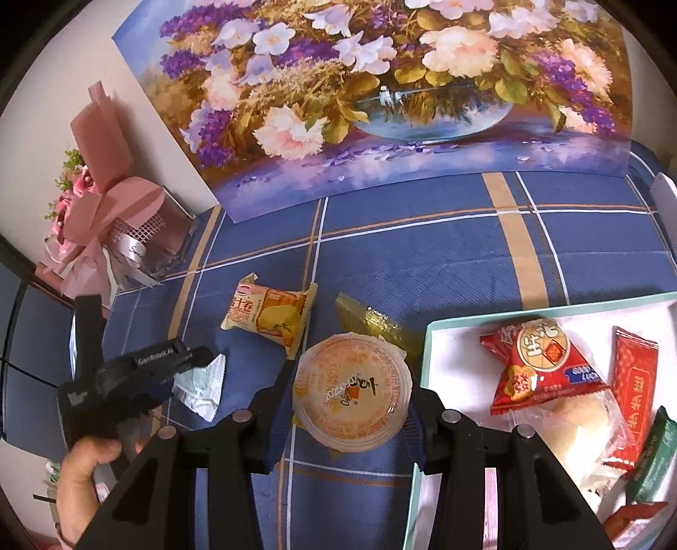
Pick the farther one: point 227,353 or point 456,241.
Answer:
point 227,353
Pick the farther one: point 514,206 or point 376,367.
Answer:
point 514,206
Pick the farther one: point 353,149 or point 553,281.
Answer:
point 353,149
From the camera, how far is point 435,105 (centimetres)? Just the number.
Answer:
19.3
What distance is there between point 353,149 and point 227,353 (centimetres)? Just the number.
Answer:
26.5
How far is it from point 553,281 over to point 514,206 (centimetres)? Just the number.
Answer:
9.0
